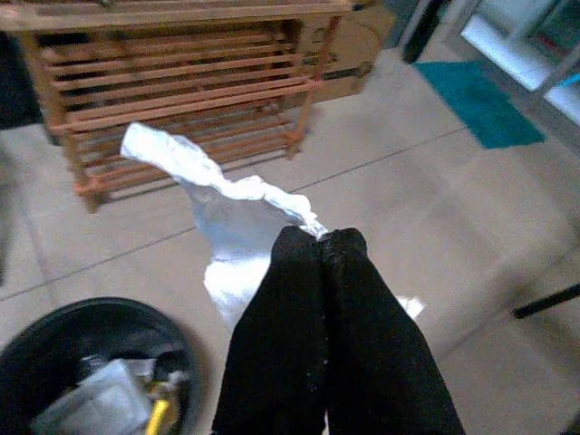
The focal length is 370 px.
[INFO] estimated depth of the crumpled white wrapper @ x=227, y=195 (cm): 11
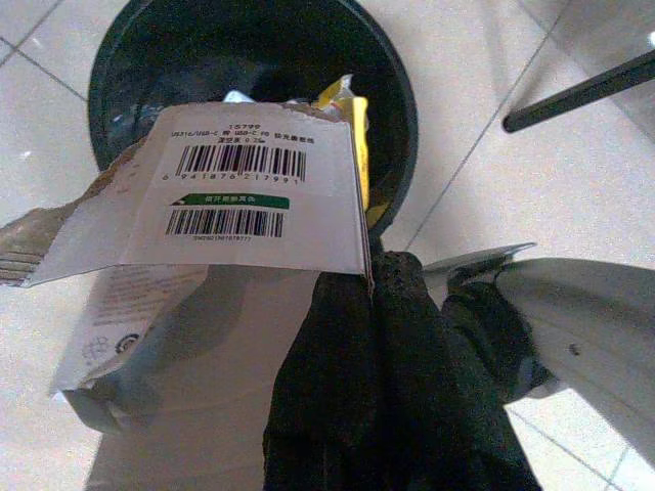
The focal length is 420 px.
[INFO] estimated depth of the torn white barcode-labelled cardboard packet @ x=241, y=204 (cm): 10
